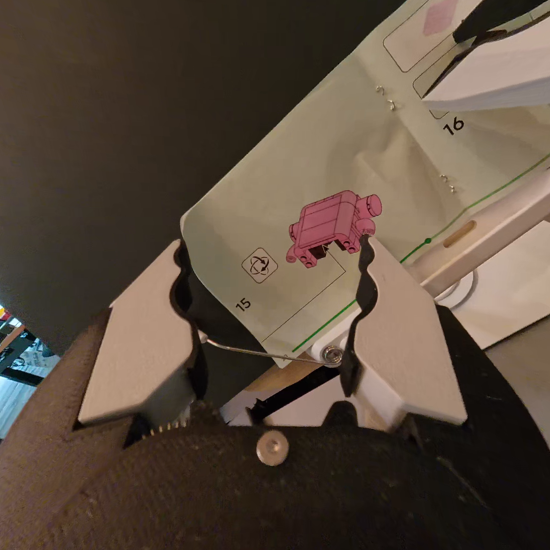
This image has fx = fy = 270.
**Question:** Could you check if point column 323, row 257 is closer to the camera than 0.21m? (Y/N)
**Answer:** Y

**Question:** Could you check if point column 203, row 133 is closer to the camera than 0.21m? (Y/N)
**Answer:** Y

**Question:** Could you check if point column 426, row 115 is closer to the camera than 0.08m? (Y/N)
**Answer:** N

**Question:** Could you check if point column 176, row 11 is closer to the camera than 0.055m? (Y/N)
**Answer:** N

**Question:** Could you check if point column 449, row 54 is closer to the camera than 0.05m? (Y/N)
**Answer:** N

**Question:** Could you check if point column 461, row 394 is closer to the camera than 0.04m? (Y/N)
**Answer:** N

